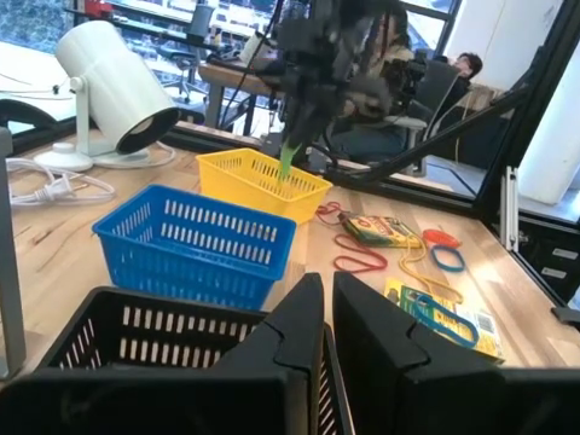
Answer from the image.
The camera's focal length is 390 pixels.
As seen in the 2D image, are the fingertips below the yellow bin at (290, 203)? Yes.
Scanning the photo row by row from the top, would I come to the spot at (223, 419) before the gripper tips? No.
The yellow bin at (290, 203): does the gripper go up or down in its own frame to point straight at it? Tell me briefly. The gripper should go down.
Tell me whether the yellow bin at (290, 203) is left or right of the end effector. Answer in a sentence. The yellow bin at (290, 203) is positioned to the gripper's left.
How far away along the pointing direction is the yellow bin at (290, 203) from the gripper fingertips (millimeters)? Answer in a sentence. The forward distance from the fingertips along the tool axis to the yellow bin at (290, 203) is 329 millimeters.
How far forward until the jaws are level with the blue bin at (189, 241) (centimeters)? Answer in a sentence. Depth-wise, along the approach, the blue bin at (189, 241) lies in front of the fingers by 27.9 centimeters.
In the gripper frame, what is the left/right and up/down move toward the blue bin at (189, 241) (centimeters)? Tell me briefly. Shift 12.1 centimeters to the left and 10.3 centimeters down.
